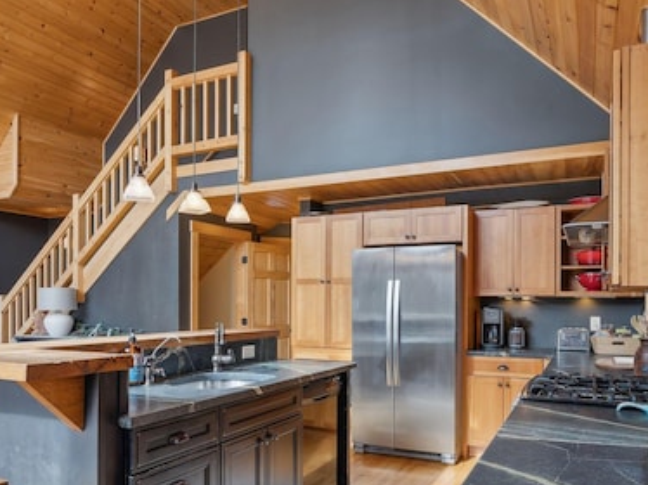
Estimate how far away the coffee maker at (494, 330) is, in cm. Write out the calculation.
Edges: (492, 306), (493, 349)
True span ≈ 39.1 cm
Apparent span = √((493 − 492)² + (349 − 306)²) = 43 px
Focal length ≈ 540 px
Depth = focal length × true span / apparent span = 540 × 39.1 / 43 = 491.0 cm
